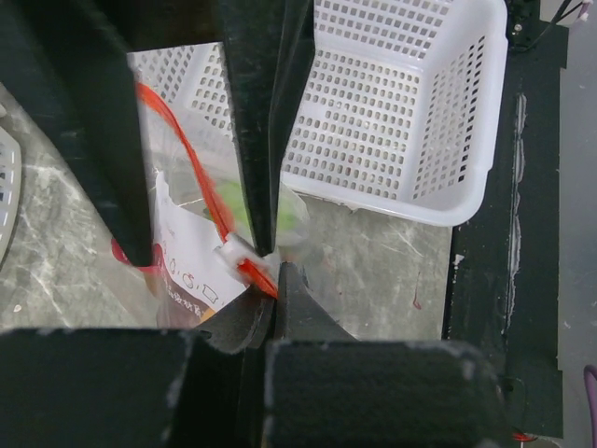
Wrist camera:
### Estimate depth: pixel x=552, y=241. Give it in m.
around 0.414 metres

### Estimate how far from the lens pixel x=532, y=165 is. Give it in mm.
around 435 millimetres

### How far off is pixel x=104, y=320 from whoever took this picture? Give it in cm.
around 36.3 centimetres

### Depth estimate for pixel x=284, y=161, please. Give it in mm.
around 412 millimetres

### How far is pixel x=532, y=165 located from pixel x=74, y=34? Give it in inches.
around 19.0 inches

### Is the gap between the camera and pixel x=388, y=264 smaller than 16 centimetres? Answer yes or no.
no

